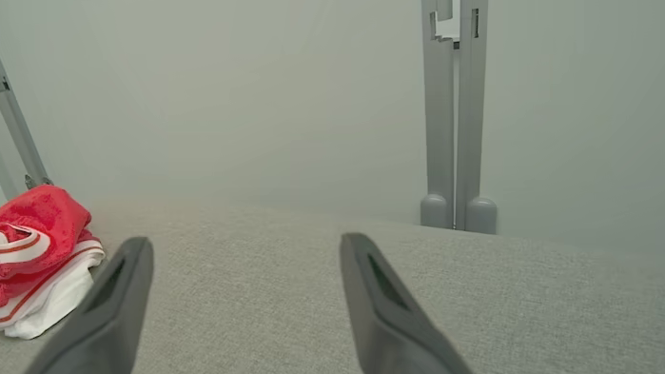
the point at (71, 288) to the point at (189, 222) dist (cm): 15.8
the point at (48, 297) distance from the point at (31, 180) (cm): 96.3
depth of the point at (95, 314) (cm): 7.7
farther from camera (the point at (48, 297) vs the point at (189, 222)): point at (189, 222)
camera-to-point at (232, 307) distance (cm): 34.4
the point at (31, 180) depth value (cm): 112.5
